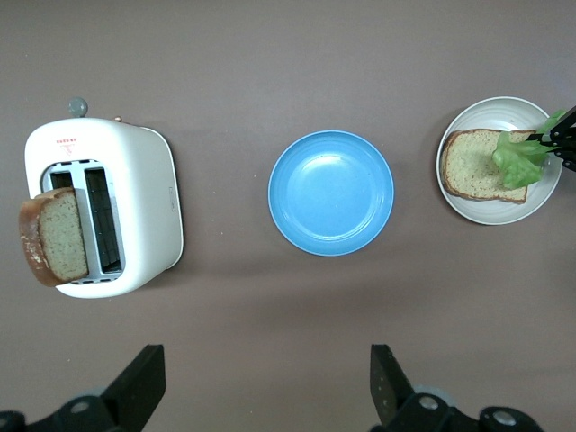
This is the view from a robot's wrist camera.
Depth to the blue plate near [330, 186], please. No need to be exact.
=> 57cm
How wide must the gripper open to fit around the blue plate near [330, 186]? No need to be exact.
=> 20cm
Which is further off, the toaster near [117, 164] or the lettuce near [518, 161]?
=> the lettuce
